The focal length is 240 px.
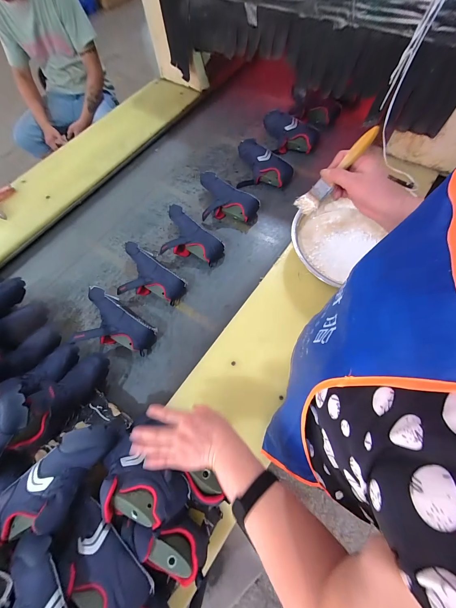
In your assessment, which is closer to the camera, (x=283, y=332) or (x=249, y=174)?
(x=283, y=332)

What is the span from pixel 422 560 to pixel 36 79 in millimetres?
2490

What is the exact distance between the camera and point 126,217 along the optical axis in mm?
930

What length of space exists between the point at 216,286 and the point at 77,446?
518mm

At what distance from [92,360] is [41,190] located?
2.536 ft

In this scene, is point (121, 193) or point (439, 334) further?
point (121, 193)

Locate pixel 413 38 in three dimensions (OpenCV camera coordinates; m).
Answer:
(0.481, -0.687, 0.634)

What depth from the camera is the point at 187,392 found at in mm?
585

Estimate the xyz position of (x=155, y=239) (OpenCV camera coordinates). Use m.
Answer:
(-0.263, -0.234, 0.884)

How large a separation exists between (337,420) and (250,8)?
4.099ft

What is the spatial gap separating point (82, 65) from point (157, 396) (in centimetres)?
199.9

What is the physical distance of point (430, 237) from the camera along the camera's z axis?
164 mm

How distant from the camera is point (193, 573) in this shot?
1.328ft

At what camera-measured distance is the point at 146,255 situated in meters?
0.76

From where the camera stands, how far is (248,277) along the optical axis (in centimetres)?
78.9

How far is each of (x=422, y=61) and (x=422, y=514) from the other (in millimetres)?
1013

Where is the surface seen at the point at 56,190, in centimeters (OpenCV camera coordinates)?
(-69.1, -45.7, 98.7)

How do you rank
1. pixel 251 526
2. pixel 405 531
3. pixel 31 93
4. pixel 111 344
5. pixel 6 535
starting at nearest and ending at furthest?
pixel 405 531, pixel 251 526, pixel 6 535, pixel 111 344, pixel 31 93

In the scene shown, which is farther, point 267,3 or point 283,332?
point 267,3

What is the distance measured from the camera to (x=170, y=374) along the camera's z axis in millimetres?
670

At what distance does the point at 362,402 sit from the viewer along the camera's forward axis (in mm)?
188

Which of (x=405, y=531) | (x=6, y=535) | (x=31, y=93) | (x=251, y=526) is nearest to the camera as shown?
(x=405, y=531)

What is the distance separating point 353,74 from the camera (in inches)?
31.47
